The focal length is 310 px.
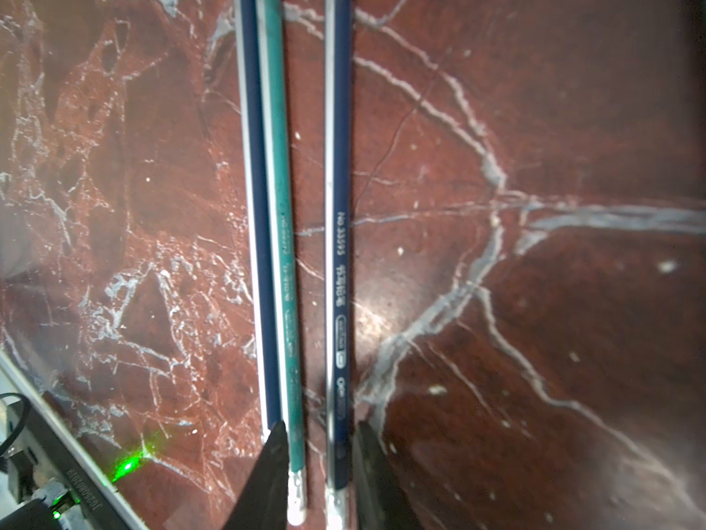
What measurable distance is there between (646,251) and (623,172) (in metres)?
0.01

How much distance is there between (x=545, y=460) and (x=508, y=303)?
0.04m

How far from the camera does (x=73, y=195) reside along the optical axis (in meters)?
0.15

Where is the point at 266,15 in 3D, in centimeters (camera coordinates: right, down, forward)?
(-2.5, -6.7, 8.7)

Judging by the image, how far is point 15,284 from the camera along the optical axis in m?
0.20

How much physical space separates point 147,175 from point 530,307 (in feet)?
0.47

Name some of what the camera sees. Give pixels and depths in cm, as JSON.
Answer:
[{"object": "dark blue pencil", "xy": [339, 235], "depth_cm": 9.1}, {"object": "teal pencil", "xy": [281, 235], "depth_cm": 9.6}]

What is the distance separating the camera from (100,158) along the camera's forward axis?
13.8 centimetres

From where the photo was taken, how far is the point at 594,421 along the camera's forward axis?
76 millimetres

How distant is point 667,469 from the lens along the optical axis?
7.2 cm

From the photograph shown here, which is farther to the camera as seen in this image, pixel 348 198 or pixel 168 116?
pixel 168 116

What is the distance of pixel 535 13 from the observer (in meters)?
0.07

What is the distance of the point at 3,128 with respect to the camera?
17.7 cm

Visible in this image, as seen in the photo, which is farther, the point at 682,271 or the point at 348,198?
the point at 348,198

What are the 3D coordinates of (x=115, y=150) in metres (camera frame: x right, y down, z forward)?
(-0.110, -0.049, 0.133)

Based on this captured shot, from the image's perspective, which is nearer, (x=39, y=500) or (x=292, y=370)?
(x=292, y=370)

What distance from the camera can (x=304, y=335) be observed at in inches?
4.11

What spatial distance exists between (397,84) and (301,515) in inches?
5.13
